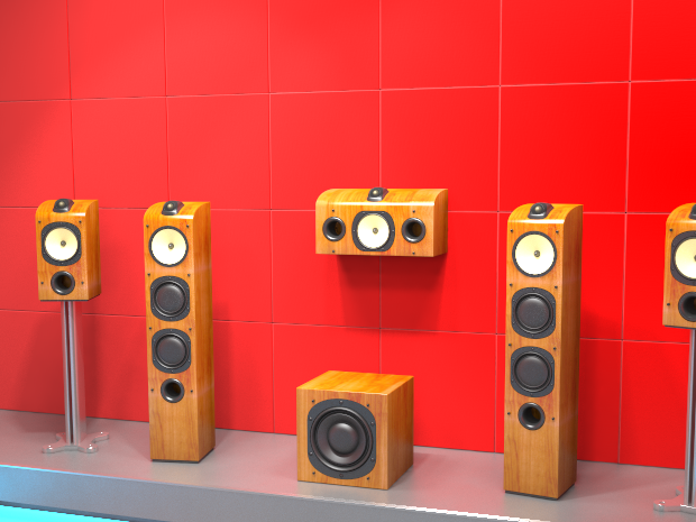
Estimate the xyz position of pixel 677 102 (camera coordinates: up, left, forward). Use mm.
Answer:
(595, -1241, 3760)

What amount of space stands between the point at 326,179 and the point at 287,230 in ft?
0.94

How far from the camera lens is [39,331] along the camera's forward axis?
4.81 meters

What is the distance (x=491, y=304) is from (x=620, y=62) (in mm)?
1069

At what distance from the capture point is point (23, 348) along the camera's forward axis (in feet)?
15.9

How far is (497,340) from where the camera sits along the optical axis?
4066 millimetres

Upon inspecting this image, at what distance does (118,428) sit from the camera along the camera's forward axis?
4.55 metres

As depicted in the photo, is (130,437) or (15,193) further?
(15,193)

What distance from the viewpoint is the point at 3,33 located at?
4.74 meters

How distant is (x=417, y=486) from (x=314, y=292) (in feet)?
3.41

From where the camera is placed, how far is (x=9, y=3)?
472 cm

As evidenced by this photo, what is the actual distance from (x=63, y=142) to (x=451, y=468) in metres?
2.35

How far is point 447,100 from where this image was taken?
4054 mm

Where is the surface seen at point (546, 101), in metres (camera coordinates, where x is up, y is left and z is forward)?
(0.62, -0.78, 3.92)

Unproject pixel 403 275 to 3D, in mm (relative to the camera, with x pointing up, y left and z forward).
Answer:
(-62, -233, 4177)

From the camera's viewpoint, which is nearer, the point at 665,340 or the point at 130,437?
the point at 665,340

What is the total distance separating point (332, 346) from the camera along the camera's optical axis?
4312 mm

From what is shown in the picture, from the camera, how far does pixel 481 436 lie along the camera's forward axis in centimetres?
412

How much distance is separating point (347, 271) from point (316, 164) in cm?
47

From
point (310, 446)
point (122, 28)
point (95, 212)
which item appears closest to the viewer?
point (310, 446)

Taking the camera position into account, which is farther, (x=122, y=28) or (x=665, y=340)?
(x=122, y=28)

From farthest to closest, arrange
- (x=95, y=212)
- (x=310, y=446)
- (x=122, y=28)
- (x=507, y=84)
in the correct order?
(x=122, y=28) → (x=95, y=212) → (x=507, y=84) → (x=310, y=446)

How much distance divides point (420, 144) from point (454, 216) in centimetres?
33
